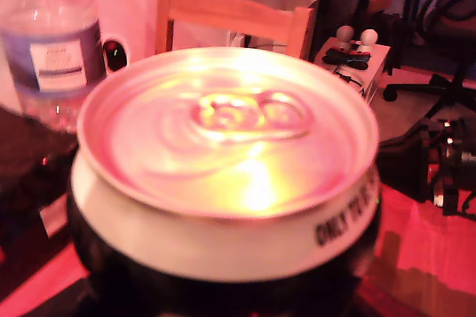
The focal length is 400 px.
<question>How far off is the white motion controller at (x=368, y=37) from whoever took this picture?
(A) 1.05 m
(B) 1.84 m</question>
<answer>(B)</answer>
